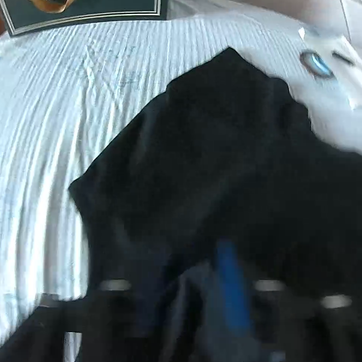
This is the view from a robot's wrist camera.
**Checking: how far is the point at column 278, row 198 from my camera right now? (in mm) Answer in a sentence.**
From the viewpoint of this photo, the point at column 278, row 198 is 191 millimetres away.

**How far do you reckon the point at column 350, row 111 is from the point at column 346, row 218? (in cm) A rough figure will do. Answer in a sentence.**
From the point at column 350, row 111 to the point at column 346, row 218 it is 17 centimetres.

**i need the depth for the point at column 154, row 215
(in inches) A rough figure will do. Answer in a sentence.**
The camera sees the point at column 154, row 215 at a depth of 7 inches.

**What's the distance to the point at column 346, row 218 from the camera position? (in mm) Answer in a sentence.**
From where the picture was taken, the point at column 346, row 218 is about 190 millimetres away.

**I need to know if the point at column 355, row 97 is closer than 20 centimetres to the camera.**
No

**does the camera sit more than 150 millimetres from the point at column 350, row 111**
Yes

